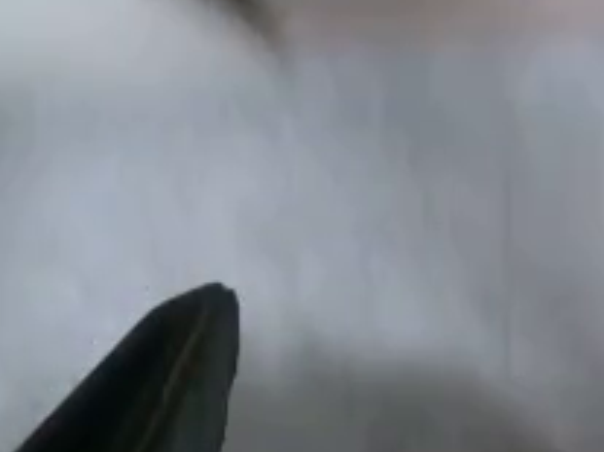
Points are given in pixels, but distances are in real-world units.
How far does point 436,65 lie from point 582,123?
12.3cm

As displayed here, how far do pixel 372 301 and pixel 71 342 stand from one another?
10.39 inches

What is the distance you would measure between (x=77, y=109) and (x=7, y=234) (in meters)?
0.12

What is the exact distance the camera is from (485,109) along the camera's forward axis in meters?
0.73

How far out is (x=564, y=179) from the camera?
0.70 m

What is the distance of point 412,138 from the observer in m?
0.75

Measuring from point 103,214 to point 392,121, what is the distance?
10.06 inches

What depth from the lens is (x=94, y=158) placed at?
2.816 ft

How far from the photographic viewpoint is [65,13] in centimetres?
56.8

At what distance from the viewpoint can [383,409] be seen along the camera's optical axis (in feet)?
2.44

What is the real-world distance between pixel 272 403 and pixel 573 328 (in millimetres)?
249

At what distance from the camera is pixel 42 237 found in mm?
873

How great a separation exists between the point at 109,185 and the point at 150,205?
0.04 meters

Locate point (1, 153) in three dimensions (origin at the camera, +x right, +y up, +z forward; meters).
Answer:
(-0.239, 0.056, 0.892)

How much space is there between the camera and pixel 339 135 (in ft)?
2.55

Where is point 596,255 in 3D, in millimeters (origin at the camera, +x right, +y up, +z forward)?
(215, -19, 686)

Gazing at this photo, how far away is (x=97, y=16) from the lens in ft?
1.89

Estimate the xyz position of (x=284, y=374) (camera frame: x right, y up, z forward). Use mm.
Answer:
(-12, -118, 780)
